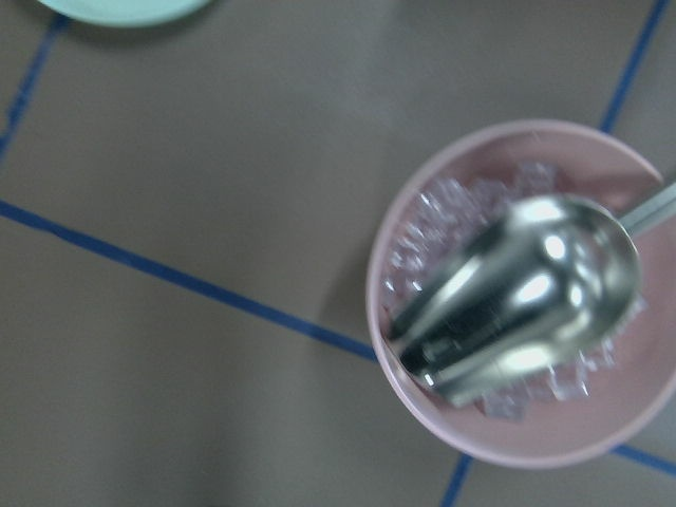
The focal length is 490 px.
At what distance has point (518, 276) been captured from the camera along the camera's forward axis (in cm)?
28.5

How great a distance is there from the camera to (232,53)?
1.163 feet

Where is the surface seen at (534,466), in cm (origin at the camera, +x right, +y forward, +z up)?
(11.6, 28.9, -12.7)

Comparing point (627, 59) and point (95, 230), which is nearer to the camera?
point (95, 230)

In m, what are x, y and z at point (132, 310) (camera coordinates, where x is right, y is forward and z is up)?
(-0.147, 0.347, -0.041)

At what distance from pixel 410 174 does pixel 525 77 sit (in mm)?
119

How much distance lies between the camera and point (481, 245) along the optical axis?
0.289m

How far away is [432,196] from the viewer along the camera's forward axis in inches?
12.60

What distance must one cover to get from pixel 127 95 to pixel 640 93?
1.291 ft

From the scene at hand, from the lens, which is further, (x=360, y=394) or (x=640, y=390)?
(x=360, y=394)

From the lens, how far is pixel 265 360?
0.357m

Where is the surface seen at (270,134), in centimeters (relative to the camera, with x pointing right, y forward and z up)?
(-5.0, 35.7, 8.6)

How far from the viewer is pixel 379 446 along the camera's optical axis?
0.366 metres

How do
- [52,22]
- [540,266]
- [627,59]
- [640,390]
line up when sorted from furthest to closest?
[627,59] > [52,22] > [640,390] > [540,266]

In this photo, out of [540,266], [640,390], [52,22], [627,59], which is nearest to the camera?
[540,266]

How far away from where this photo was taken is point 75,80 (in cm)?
34.3

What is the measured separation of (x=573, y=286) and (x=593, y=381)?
0.281 feet

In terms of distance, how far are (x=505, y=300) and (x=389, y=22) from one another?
224 millimetres

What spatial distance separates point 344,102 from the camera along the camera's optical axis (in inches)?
14.29

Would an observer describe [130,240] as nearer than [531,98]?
Yes

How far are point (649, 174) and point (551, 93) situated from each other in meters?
0.104

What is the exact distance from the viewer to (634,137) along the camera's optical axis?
0.387 metres

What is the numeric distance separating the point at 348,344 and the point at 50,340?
210mm
